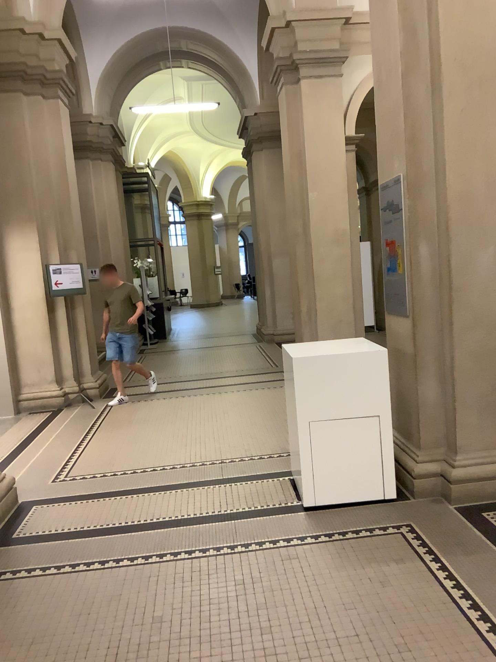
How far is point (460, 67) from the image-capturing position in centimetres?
328

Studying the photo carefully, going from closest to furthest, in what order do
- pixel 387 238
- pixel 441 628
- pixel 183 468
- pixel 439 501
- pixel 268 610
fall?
pixel 441 628
pixel 268 610
pixel 439 501
pixel 387 238
pixel 183 468

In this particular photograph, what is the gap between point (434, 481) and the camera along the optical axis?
3.54m

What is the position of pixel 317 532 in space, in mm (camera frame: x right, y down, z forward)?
(398, 1178, 3195)

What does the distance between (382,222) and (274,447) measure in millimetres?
2096

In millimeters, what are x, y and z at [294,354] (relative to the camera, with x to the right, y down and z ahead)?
(289, 160, 3504)

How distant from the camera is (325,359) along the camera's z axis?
344cm

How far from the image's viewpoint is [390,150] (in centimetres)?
373

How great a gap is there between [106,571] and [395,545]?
5.12 feet

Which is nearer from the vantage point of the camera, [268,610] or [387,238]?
[268,610]

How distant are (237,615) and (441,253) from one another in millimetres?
2354

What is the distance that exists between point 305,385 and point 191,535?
3.69ft

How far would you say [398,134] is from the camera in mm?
3623

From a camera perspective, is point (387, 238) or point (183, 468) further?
point (183, 468)

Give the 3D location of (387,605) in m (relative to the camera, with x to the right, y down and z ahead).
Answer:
(0.62, 1.24, 2.48)

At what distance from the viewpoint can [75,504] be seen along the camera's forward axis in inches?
152

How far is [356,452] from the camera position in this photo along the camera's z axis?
3.51 m

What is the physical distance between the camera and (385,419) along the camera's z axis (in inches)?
137

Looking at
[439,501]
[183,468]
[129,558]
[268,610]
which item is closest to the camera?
[268,610]

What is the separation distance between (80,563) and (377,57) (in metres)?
3.59

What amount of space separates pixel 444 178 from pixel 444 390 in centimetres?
132

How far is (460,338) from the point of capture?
11.2ft

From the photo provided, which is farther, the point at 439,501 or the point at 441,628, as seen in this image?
the point at 439,501
